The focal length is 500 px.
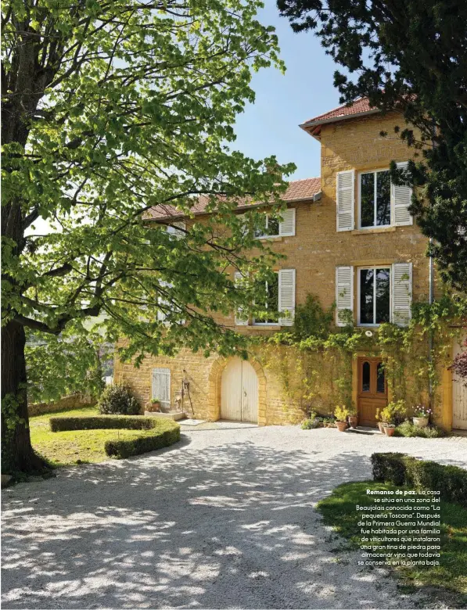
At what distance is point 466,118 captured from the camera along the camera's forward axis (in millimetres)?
6742

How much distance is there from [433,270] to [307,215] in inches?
177

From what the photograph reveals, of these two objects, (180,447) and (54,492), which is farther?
(180,447)

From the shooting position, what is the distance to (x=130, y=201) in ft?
30.5

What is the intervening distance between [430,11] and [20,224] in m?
7.93

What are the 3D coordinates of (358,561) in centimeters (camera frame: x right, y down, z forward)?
(148, 303, 587)

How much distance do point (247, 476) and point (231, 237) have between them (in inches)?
201

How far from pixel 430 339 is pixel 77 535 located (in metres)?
11.0

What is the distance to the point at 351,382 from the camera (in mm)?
15602

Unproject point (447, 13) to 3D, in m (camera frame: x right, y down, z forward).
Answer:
(2.54, -3.47, 5.92)

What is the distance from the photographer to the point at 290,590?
526 cm

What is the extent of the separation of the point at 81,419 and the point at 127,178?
10684 mm

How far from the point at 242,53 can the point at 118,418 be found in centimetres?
1170

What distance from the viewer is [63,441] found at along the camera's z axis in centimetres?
1449

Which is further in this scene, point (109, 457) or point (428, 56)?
point (109, 457)

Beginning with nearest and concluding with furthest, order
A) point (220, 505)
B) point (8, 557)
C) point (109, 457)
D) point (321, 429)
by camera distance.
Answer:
point (8, 557) < point (220, 505) < point (109, 457) < point (321, 429)

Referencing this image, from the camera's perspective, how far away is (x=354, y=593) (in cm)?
514

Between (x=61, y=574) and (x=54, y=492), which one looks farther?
(x=54, y=492)

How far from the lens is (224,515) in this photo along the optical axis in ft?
25.8

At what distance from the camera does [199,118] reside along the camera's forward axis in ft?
25.6

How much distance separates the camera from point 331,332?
16047 mm

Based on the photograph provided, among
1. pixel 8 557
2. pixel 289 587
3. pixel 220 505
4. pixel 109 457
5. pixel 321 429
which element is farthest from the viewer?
pixel 321 429

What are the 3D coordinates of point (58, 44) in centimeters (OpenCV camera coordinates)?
(-336, -500, 953)
